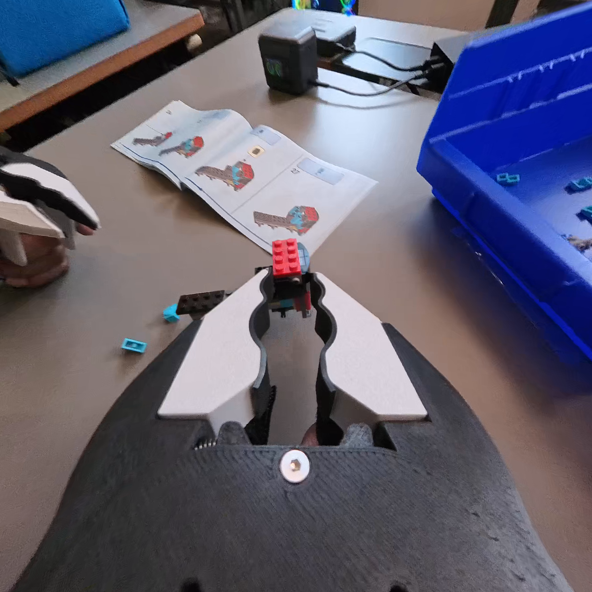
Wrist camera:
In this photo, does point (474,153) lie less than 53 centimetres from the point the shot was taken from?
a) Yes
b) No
a)
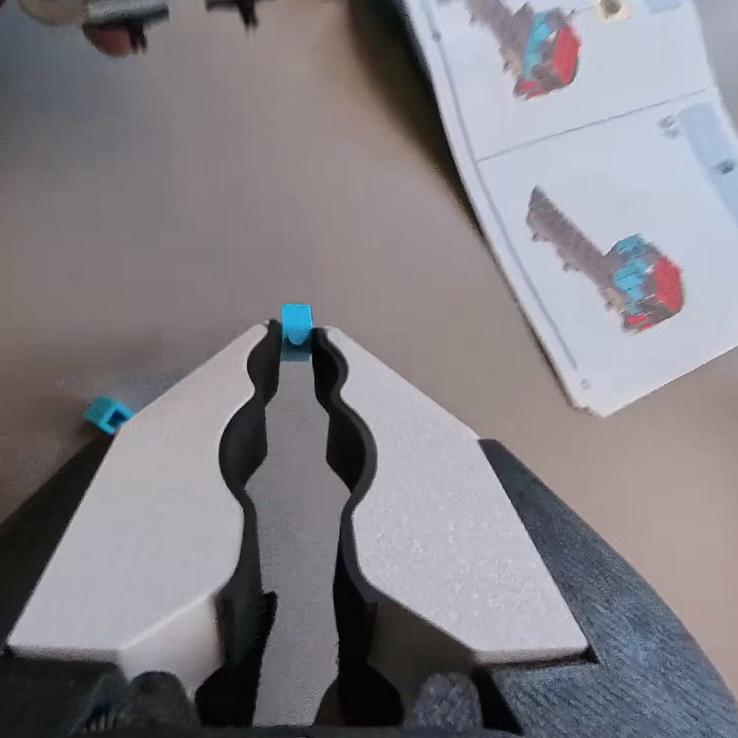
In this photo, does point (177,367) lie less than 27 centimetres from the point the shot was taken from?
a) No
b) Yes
b)
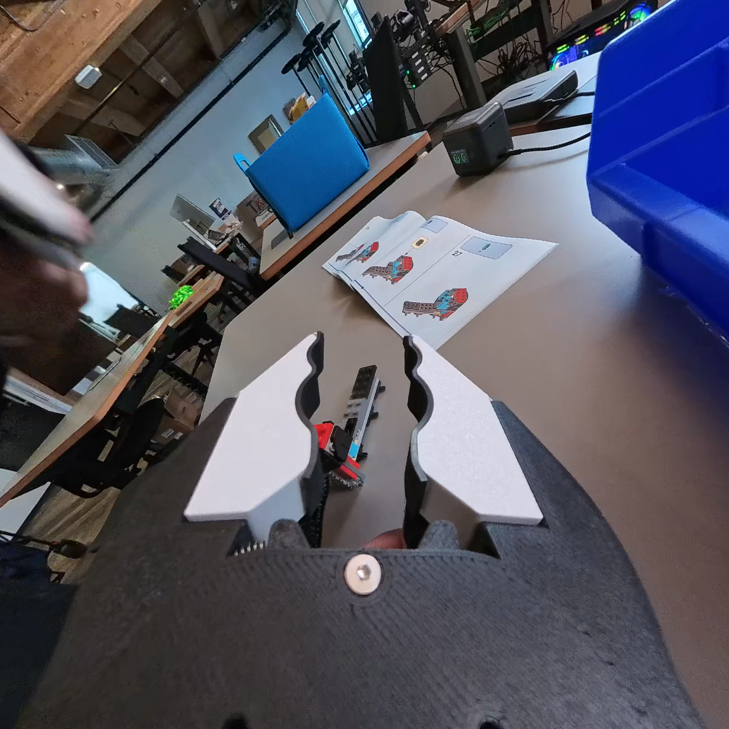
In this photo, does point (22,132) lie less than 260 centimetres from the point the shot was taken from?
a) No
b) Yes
a)
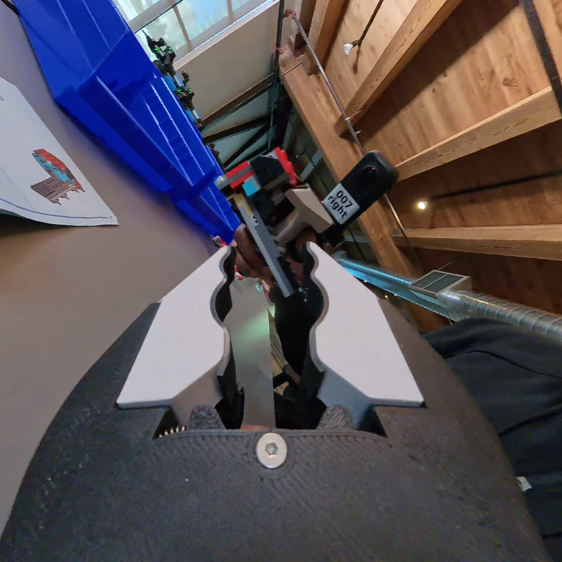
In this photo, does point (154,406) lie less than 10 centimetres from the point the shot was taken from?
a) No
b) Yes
b)
